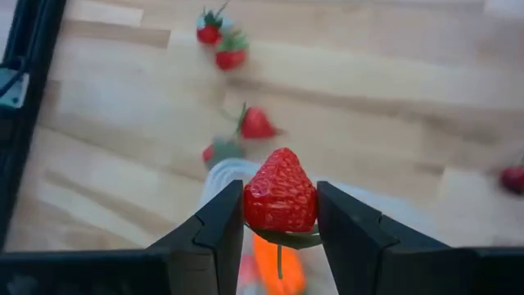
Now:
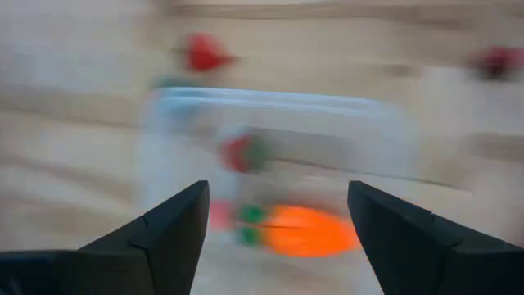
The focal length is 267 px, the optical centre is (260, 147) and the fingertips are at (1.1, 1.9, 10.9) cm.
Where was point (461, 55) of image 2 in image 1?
[484, 166]
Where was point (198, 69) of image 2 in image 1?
[246, 136]
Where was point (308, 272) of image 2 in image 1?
out of view
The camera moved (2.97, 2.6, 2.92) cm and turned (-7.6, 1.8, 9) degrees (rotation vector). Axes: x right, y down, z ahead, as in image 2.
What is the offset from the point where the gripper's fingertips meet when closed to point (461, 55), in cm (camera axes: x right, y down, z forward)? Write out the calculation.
Same point in image 1: (484, 166)
Lens distortion: small
Without the rotation = (484, 166) rotated by (7.6, -1.8, -9) degrees = (469, 97)
Shift in y = 97 - 55 = 42 px
Pixels from centre = 97 - 147 = -50 px
Depth = (focal length × move down - pixels from centre × move ahead) / shift = (267 × 2.6 - (-50) × 2.92) / 42 = (694.2 - (-146)) / 42 = 840.2 / 42 = 20.0 cm
Right of the camera ≈ 15.3 cm
Down from the camera ≈ -7.0 cm
Offset = (right, down, depth) - fingertips = (15.3, -7.0, 20.0) - (1.1, 1.9, 10.9) = (14.2, -8.9, 9.1) cm
Would the fingertips close on that exact spot? no
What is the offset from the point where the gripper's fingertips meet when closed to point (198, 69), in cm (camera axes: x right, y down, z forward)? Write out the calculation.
Same point in image 1: (246, 136)
Lens distortion: small
Without the rotation = (246, 136) rotated by (7.6, -1.8, -9) degrees = (233, 103)
Shift in x = 233 - 198 = 35 px
Pixels from centre = 233 - 260 = -27 px
Depth = (focal length × move right - pixels from centre × move ahead) / shift = (267 × 2.97 - (-27) × 2.92) / 35 = (792.99 - (-78.84)) / 35 = 871.83 / 35 = 24.9 cm
Right of the camera = (x - centre x) × depth / focal length = (198 - 260) × 24.9 / 267 = -5.8 cm
Down from the camera = (y - centre y) × depth / focal length = (69 - 147) × 24.9 / 267 = -7.3 cm
Offset = (right, down, depth) - fingertips = (-5.8, -7.3, 24.9) - (1.1, 1.9, 10.9) = (-6.9, -9.2, 14.0) cm
Would the fingertips close on that exact spot? no
